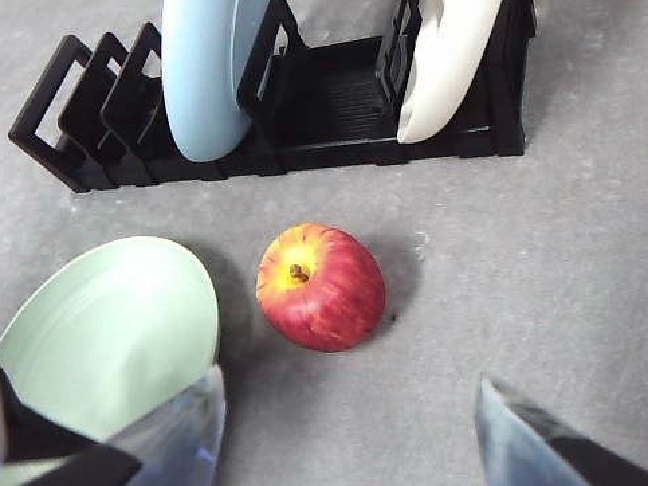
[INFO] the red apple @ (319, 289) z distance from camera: 31.8 cm.
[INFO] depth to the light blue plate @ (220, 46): 36.2 cm.
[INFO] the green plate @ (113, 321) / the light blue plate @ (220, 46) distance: 22.1 cm.
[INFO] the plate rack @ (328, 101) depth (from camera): 47.8 cm.
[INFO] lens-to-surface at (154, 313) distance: 44.6 cm.
